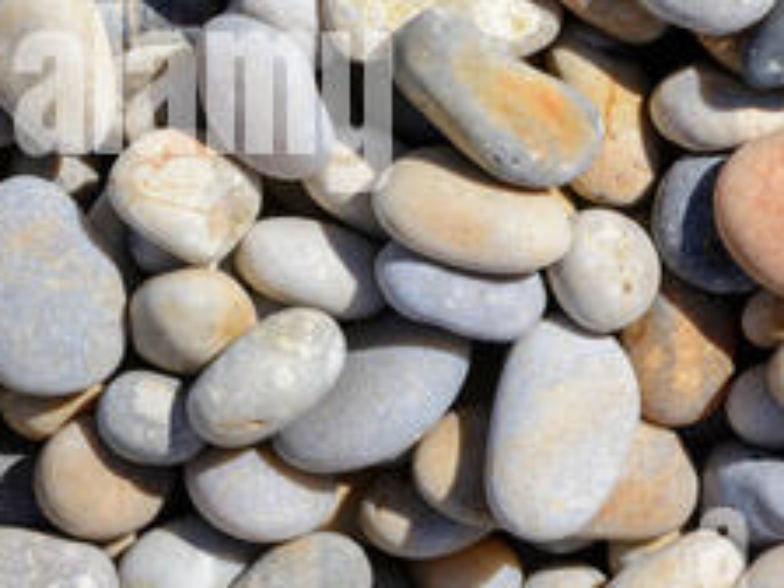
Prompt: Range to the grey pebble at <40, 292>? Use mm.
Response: approx. 570 millimeters

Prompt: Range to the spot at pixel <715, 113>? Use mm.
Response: approx. 574 millimeters

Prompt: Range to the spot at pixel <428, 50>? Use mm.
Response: approx. 559 millimeters

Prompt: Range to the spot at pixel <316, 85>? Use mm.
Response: approx. 580 millimeters

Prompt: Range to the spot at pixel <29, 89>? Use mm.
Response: approx. 576 millimeters

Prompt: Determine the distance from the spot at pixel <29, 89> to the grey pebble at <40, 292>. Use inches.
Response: approx. 2 inches

